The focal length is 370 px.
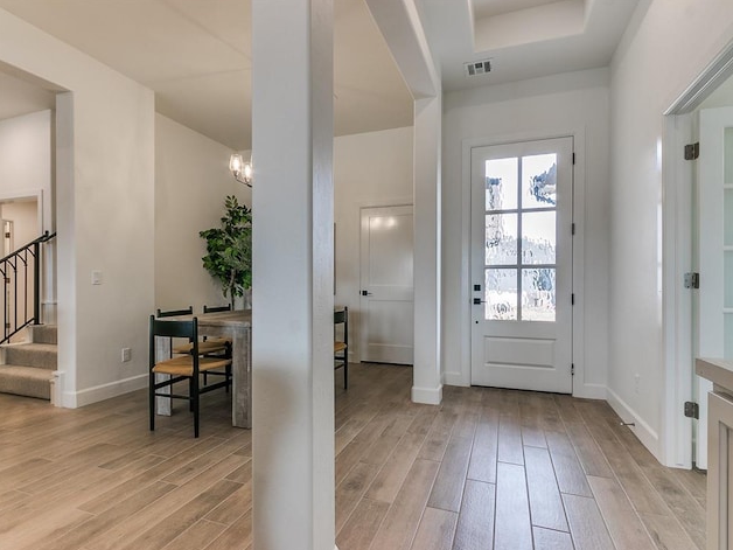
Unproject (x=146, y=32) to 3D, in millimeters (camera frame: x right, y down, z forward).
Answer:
(-1764, -1948, 2966)

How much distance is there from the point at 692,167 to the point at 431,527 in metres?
2.42

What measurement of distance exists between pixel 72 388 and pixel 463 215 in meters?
3.94

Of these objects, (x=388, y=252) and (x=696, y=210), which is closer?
(x=696, y=210)

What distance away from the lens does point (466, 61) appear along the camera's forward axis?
3308mm

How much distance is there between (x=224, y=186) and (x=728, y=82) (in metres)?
5.41

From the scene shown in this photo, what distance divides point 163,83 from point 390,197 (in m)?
2.80

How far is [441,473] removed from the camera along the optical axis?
2.08 meters

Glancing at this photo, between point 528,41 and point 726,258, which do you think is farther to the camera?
point 528,41

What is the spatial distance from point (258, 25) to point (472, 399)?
126 inches

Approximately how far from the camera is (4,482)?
2.01 m

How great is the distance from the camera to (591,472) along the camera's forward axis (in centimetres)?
208

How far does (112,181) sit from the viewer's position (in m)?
3.57

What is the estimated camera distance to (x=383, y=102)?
4.13 meters

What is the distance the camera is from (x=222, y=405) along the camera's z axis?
3.29 meters

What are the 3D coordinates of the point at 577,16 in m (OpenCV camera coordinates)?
(1.68, -2.06, 2.93)

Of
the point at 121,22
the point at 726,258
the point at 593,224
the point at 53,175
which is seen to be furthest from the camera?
the point at 53,175

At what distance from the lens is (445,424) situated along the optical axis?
2.80m

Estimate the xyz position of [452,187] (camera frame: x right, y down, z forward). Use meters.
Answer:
(0.90, -0.91, 3.83)

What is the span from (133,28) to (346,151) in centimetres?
272

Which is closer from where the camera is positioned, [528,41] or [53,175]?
[528,41]

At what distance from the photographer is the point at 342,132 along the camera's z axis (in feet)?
16.5

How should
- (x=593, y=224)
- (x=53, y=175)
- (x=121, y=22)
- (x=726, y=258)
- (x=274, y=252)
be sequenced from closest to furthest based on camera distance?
(x=274, y=252), (x=726, y=258), (x=121, y=22), (x=593, y=224), (x=53, y=175)
